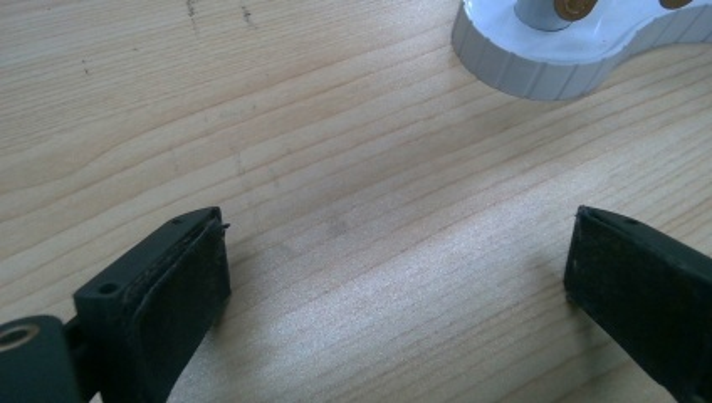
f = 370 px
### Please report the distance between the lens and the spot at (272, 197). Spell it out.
eleven centimetres

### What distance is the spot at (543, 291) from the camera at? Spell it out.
ten centimetres

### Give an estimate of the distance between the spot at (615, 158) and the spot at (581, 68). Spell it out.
three centimetres

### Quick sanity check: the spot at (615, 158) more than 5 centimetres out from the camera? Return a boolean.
true

